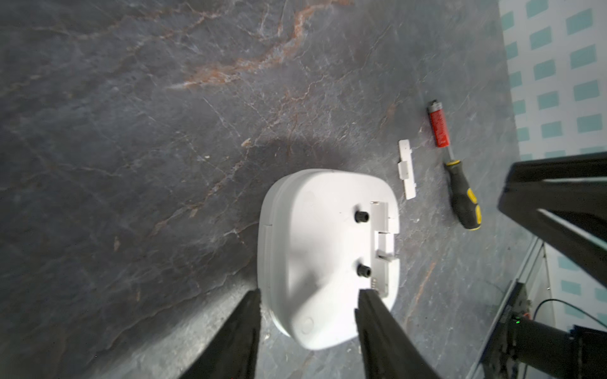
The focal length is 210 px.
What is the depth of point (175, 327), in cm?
10.8
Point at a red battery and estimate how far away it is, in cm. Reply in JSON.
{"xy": [435, 109], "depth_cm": 24.4}
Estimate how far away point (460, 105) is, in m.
0.30
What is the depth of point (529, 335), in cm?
31.8
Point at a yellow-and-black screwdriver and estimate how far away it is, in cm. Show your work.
Location: (464, 203)
Endpoints: (428, 106), (474, 229)
Size in the image = √((474 - 428)² + (229 - 106)²) = 131 px
Physical size ≈ 15.2 cm
Distance from the camera = focal length × physical size / size in the image = 210 × 15.2 / 131 = 24.4 cm
